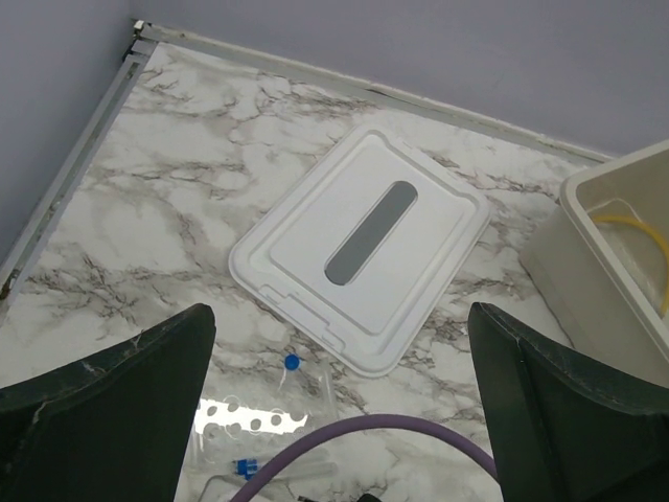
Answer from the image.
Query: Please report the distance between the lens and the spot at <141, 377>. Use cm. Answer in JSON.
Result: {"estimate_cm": 10.0}
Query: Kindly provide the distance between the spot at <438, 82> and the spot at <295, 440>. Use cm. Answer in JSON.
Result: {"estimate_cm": 50.7}
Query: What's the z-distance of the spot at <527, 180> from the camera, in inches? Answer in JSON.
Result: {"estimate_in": 24.6}
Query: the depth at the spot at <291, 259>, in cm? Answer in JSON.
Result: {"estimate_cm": 50.3}
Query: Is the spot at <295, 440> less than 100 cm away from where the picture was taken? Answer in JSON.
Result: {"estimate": true}
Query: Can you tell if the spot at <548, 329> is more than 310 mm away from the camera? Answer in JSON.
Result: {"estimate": true}
